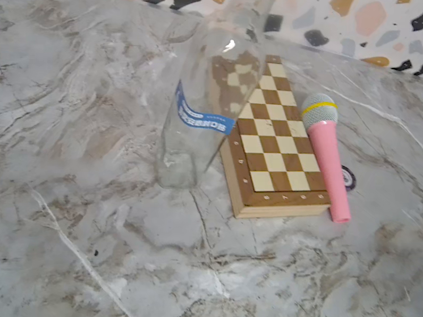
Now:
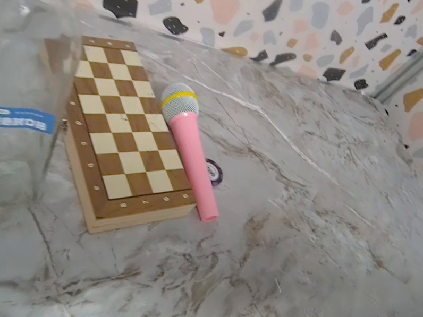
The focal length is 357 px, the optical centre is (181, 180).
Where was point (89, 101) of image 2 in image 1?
[240, 108]
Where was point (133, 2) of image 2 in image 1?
[278, 18]
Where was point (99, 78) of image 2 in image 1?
[248, 88]
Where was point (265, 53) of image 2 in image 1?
[409, 63]
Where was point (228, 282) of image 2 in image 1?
[355, 281]
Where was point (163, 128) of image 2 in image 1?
[302, 134]
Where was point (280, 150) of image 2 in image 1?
[418, 162]
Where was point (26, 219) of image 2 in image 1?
[188, 200]
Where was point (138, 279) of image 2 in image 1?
[273, 262]
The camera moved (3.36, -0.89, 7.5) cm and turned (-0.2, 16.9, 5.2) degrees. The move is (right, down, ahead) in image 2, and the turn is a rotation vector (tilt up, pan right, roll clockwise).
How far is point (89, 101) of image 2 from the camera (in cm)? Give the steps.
In image 1: (240, 108)
Lens distortion: small, but non-square pixels can throw off triangulation
Depth ≈ 40.5 cm
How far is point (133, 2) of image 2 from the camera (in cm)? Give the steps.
In image 1: (278, 18)
Lens distortion: small, but non-square pixels can throw off triangulation
Depth ≈ 56.6 cm
